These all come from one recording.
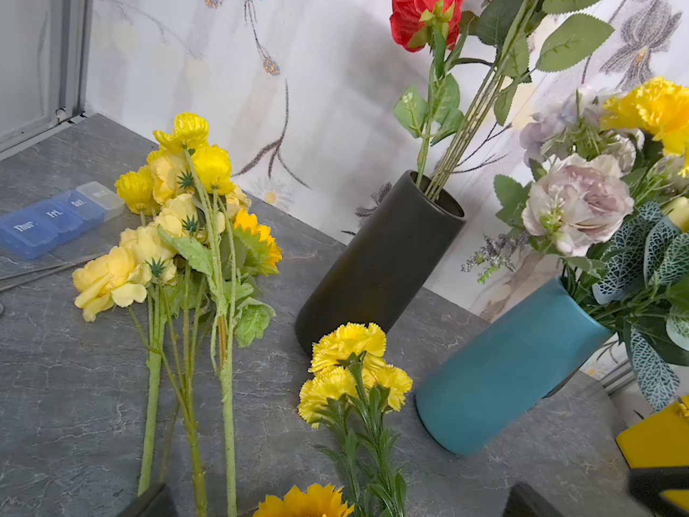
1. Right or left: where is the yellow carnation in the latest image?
right
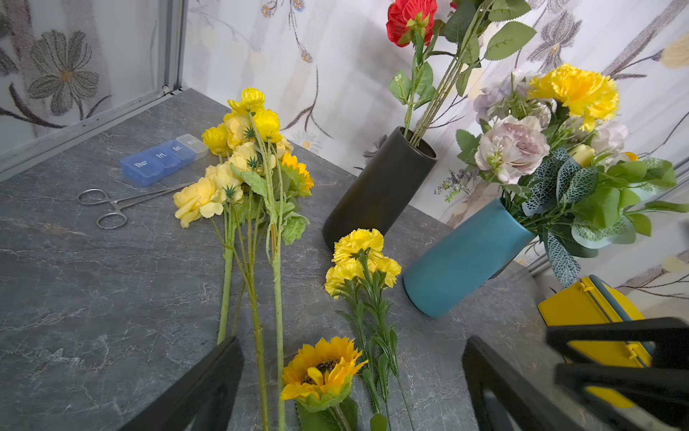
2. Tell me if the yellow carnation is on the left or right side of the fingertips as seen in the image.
right
